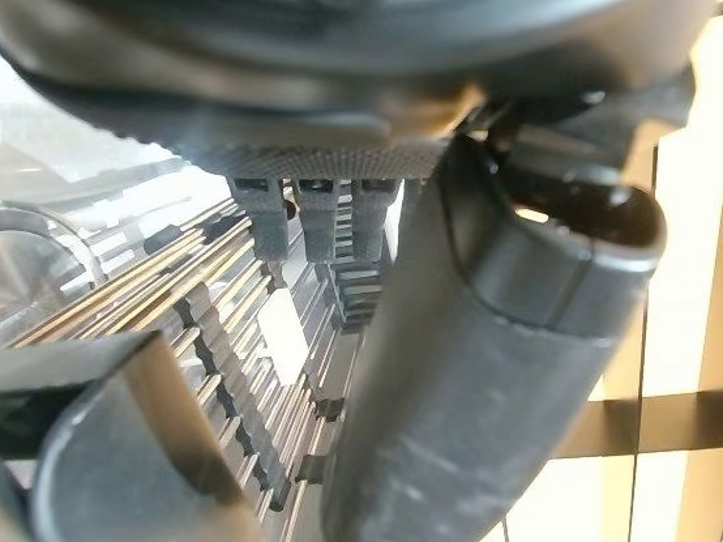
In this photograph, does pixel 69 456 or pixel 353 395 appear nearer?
pixel 69 456

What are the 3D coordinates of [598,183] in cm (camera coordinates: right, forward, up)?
(3.2, 5.4, 1.2)

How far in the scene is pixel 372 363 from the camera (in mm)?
64

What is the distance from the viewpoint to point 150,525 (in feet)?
0.203

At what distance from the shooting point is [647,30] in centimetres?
4.2

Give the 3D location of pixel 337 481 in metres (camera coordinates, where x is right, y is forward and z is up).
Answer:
(-0.005, 0.076, -0.041)

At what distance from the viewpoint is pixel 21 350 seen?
0.074 metres

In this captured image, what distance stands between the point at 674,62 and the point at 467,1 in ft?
0.087

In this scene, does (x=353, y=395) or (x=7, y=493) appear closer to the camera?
(x=7, y=493)

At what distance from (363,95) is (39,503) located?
0.213ft

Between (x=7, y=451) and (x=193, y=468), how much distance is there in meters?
0.029

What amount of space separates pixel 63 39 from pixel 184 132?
1.8cm

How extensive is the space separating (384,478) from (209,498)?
40 mm

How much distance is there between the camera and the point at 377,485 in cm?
6.5

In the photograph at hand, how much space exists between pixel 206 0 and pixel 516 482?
0.075m

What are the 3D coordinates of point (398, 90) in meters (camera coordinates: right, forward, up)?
(0.005, 0.050, 0.022)

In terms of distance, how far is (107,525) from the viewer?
5.5cm

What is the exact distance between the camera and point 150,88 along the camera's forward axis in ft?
0.176

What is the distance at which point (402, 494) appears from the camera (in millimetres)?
64

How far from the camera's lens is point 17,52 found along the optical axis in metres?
0.051
